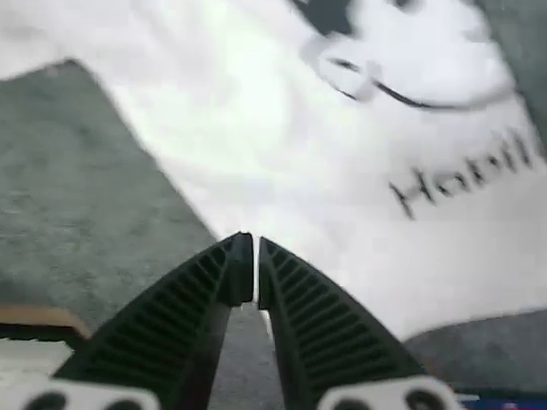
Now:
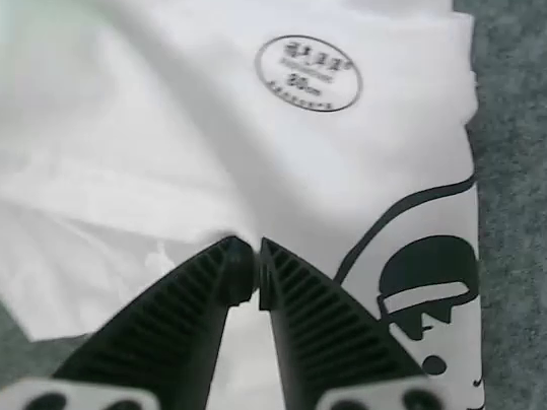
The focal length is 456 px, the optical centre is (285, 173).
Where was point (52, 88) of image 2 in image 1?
out of view
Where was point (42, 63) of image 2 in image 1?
out of view
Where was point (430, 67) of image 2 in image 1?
out of view
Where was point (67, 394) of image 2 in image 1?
on the gripper
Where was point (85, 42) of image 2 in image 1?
out of view
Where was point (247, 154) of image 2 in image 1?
out of view
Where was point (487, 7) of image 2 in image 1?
out of view
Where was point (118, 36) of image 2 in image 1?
out of view
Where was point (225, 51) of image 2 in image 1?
out of view
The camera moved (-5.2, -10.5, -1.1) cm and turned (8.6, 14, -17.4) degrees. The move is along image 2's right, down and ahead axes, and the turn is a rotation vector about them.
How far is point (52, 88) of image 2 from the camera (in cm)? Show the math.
Same point in image 1: out of view, so can't triangulate
Depth by eye ≈ 14.6 cm
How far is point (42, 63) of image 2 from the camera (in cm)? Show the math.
Same point in image 1: out of view, so can't triangulate
Depth by eye ≈ 14.4 cm
